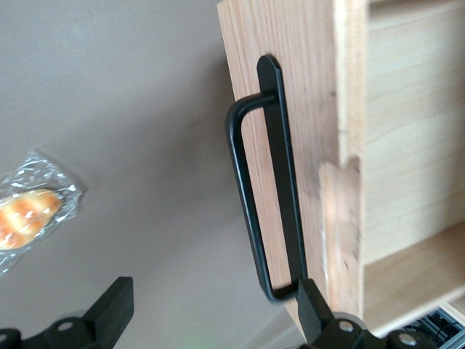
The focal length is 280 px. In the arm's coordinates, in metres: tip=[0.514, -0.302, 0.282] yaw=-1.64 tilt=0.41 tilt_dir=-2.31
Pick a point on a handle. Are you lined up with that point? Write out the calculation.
Handle: at (247, 188)
Where the gripper would land: (162, 141)
Gap right in the image ≈ 0.038 m
Gap up in the image ≈ 0.026 m (measured in the arm's xy plane; from this camera angle, the point appears below the landing spot)
Image right, in the arm's axes = (cos(yaw), sin(yaw)) = (cos(-1.64), sin(-1.64)) = (-0.069, -0.998)
Image up, in the arm's axes = (-sin(yaw), cos(yaw)) = (0.998, -0.069)
Move = gap right × image right + gap up × image up = 0.038 × (-0.069, -0.998) + 0.026 × (0.998, -0.069) = (0.023, -0.040) m
Target = tip + move = (0.514, -0.302) + (0.023, -0.040) = (0.537, -0.342) m
Length of the move = √(0.023² + (-0.040)²) = 0.046 m
Lined up (within 0.02 m)? 0.046 ≥ 0.02, so no
